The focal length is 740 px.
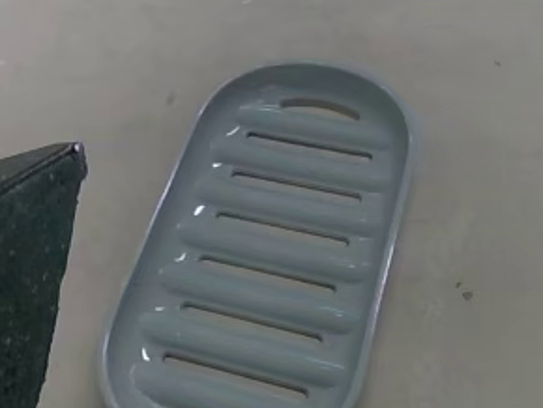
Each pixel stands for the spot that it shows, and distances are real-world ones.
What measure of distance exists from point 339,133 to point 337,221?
0.084 feet

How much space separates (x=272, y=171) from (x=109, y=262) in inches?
1.79

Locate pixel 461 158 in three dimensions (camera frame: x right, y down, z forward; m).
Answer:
(0.047, -0.011, 0.180)

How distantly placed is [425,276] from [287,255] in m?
0.032

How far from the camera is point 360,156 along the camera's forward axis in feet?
0.613

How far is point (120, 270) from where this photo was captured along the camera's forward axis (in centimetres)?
17.9

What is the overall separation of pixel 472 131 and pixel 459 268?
0.122 feet

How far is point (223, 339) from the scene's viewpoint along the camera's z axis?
0.163 meters

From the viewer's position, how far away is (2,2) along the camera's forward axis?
223 millimetres

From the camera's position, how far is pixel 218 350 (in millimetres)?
162

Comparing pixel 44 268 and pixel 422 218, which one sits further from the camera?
pixel 422 218

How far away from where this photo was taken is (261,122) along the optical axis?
7.61 inches

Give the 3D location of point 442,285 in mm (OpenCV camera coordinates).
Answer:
(38, 18, 166)

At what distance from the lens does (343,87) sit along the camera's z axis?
0.190 metres

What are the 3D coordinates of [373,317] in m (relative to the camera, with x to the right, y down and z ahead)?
(0.022, 0.024, 0.161)

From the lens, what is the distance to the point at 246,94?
195 millimetres

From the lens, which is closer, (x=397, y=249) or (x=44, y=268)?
(x=44, y=268)

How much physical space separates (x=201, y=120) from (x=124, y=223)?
0.105ft

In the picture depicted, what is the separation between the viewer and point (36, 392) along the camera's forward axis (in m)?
0.086

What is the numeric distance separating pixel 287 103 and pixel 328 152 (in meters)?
0.018
